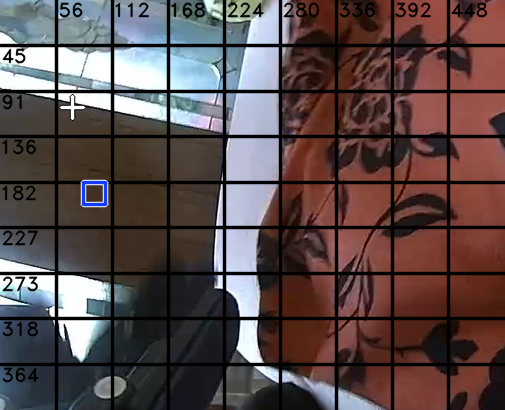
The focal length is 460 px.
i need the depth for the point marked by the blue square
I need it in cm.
~100.3 cm
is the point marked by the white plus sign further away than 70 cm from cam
yes
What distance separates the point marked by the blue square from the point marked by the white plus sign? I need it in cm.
~19.6 cm
